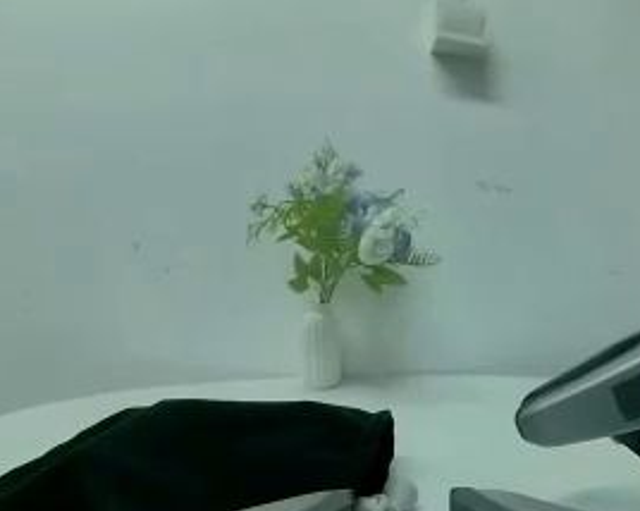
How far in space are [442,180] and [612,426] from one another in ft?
1.643

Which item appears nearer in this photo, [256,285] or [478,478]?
[478,478]

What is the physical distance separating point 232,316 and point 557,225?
23.05 inches

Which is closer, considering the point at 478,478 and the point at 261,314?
the point at 478,478

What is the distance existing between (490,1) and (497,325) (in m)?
0.608

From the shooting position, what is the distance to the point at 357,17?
0.592 meters

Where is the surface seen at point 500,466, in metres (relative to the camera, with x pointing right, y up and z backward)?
(0.169, -0.203, -0.279)

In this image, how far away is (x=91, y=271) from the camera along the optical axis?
623 millimetres

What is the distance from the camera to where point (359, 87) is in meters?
0.590

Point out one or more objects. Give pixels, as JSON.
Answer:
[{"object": "bag", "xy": [173, 471]}]

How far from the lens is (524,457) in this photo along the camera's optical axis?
288 mm

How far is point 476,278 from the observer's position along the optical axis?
568 mm

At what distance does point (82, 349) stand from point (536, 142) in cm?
89.8

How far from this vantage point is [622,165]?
543 millimetres

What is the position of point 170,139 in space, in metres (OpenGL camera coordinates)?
(-0.254, 0.198, -0.614)

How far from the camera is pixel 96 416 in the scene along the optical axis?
1.476 ft

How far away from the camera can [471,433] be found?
0.354 metres

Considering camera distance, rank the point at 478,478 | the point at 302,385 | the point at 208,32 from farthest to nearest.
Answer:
the point at 208,32 → the point at 302,385 → the point at 478,478
